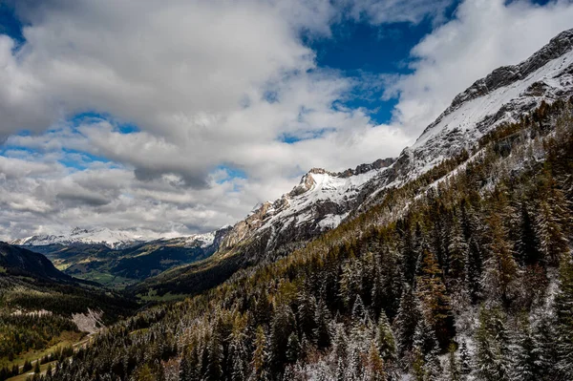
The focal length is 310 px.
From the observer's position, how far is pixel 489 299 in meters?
56.2

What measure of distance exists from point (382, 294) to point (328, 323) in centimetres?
1437

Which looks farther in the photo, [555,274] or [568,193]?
[568,193]

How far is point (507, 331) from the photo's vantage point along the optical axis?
40656mm

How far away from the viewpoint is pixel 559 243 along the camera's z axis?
5525 centimetres

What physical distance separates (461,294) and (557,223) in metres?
21.5

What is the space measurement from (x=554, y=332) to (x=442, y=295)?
2353 centimetres

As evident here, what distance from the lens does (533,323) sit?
4431cm

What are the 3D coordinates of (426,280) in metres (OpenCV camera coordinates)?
(28.83, 18.50, 62.88)

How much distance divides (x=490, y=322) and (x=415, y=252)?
3771 centimetres

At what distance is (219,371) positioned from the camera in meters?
76.3

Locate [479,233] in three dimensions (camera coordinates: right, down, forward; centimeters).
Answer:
(4401, 978, 6944)

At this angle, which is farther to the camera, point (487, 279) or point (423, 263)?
point (423, 263)

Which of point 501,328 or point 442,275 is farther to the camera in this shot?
point 442,275

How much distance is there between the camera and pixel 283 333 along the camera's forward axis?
244 feet

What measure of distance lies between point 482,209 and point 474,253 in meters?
22.1

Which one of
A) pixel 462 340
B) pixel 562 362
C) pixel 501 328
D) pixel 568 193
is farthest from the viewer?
pixel 568 193

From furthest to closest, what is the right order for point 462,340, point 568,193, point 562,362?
point 568,193
point 462,340
point 562,362

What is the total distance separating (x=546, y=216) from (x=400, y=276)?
30921 millimetres

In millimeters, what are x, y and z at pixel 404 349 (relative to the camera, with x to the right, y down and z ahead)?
(22082, 29681, 57125)

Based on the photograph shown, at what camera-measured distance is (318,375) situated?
6153 cm

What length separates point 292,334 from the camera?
233 ft

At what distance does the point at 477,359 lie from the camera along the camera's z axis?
40.5m
